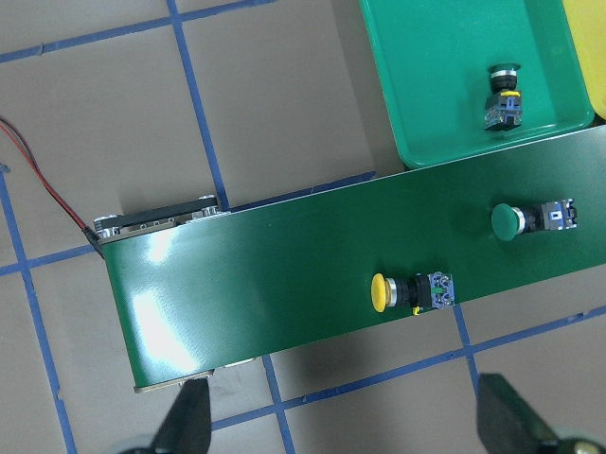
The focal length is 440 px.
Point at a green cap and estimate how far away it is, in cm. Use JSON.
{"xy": [506, 221], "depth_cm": 44.8}
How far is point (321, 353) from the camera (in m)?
0.526
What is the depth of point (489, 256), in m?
0.465
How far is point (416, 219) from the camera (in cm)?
45.9
